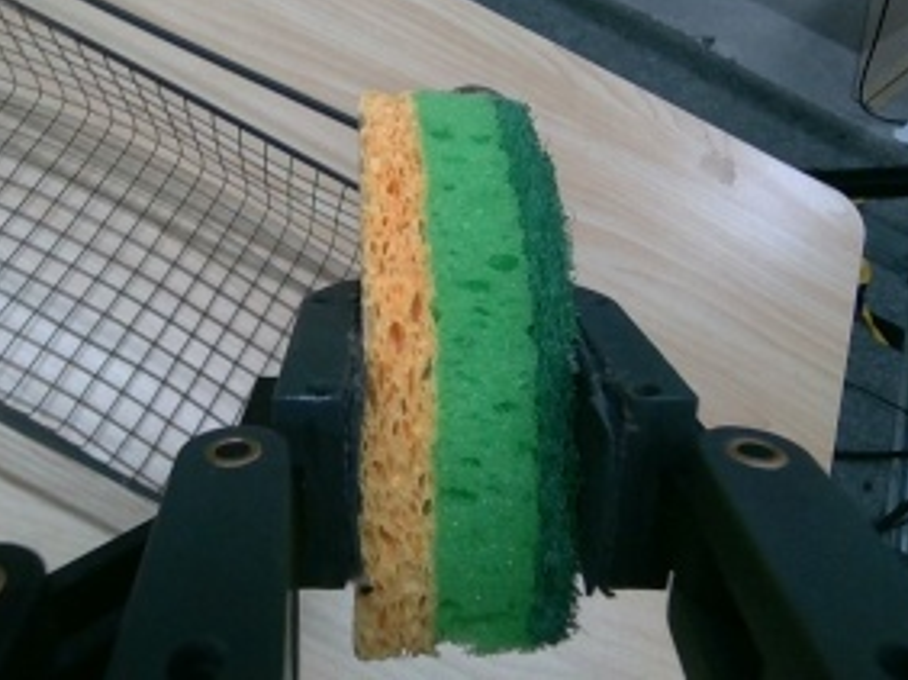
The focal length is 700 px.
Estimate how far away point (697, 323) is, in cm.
38.6
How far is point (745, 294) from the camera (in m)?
0.400
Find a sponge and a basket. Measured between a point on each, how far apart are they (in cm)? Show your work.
Sponge: at (468, 317), depth ~ 8.2 cm
Basket: at (127, 233), depth ~ 33.7 cm
Difference in the image plane ~ 14.1 cm
Depth difference = 33.7 - 8.2 = 25.5 cm
Straight-line distance = sqrt(difference in the image plane**2 + depth difference**2) = sqrt(14.1**2 + 25.5**2) = 29.1 cm
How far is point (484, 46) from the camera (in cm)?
43.6
